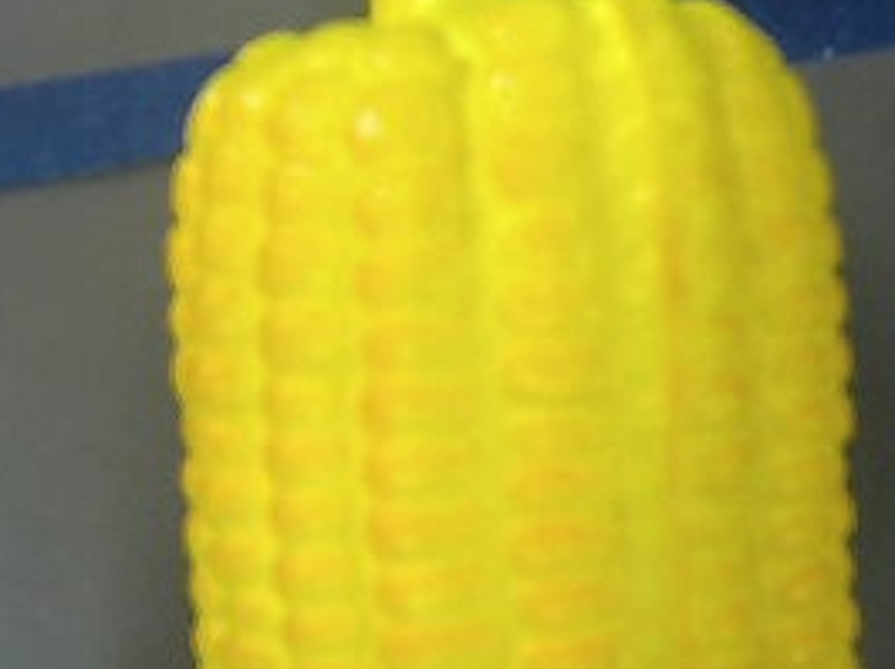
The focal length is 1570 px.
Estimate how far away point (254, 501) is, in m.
0.109
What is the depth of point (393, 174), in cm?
10.4
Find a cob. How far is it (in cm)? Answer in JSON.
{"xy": [515, 623], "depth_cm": 10.3}
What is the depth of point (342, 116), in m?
0.105
